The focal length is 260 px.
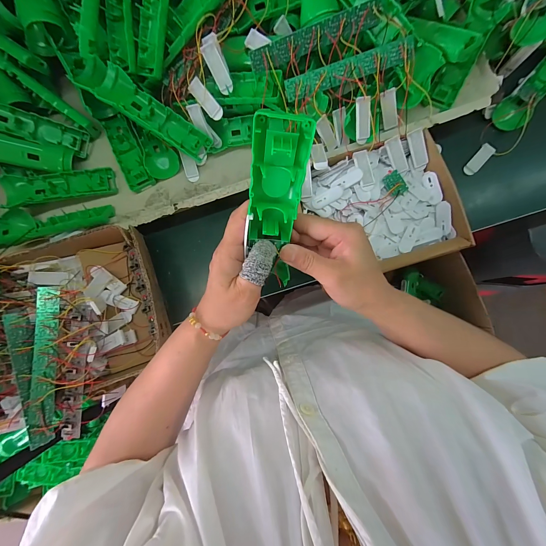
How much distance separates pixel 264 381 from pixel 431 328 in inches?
6.62

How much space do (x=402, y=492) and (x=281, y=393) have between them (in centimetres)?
10.2

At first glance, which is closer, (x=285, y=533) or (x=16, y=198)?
(x=285, y=533)

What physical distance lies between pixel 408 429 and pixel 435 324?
0.105m

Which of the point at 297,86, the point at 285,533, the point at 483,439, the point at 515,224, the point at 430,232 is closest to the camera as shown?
the point at 285,533

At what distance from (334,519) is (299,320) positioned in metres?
0.249

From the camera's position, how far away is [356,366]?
0.239 metres

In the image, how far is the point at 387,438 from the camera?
0.585 feet

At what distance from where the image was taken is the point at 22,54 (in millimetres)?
345

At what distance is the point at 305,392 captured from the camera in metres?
0.228

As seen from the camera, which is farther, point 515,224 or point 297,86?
point 515,224

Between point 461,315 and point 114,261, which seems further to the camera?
point 461,315

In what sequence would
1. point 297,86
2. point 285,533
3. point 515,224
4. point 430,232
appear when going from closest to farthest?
point 285,533, point 297,86, point 430,232, point 515,224

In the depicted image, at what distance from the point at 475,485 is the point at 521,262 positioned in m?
0.659

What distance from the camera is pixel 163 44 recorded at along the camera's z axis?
326mm

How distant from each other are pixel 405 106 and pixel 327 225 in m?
0.257

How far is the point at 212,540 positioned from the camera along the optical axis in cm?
14.7

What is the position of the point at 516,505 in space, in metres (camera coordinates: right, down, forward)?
(0.136, 0.129, 0.144)

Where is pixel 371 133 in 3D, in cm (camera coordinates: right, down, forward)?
(13.7, -19.5, 36.2)

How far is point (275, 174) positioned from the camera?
0.661 feet

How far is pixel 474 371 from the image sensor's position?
9.84 inches

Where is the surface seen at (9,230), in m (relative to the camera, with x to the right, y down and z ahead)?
(-0.415, -0.066, 0.405)

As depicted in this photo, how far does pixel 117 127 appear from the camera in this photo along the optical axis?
41.3 cm
